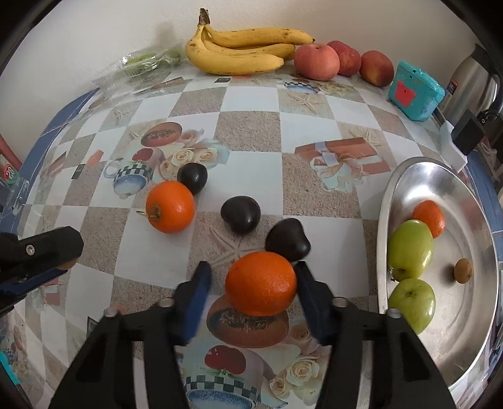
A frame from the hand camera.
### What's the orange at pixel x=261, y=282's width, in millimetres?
Close to 37 millimetres.

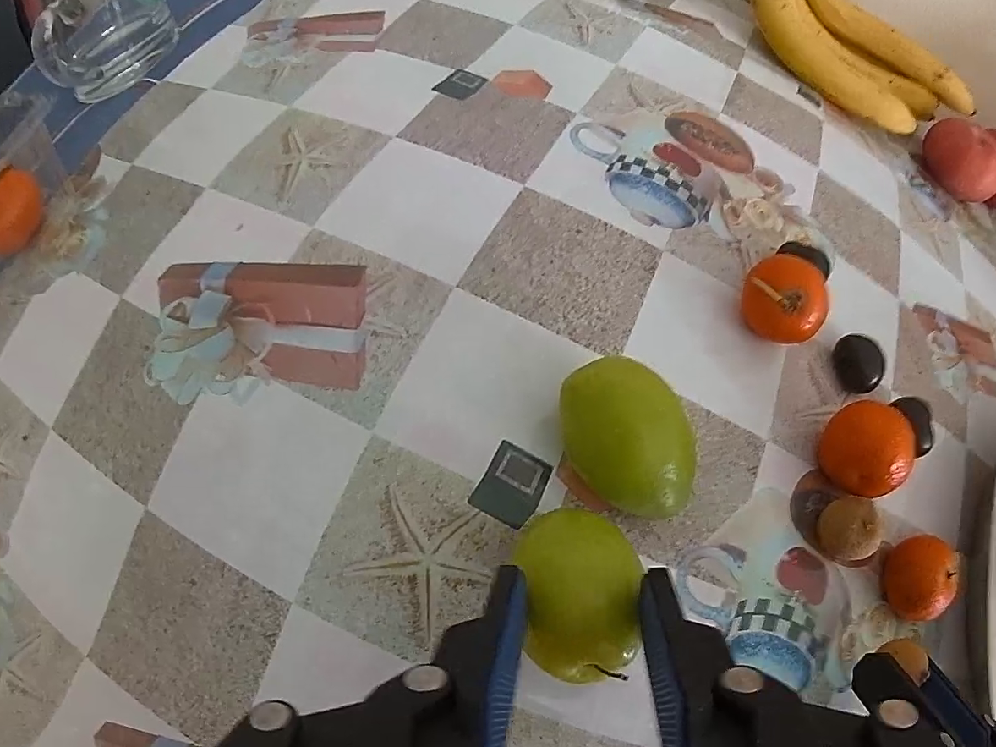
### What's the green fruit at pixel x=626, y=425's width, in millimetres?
Close to 37 millimetres.

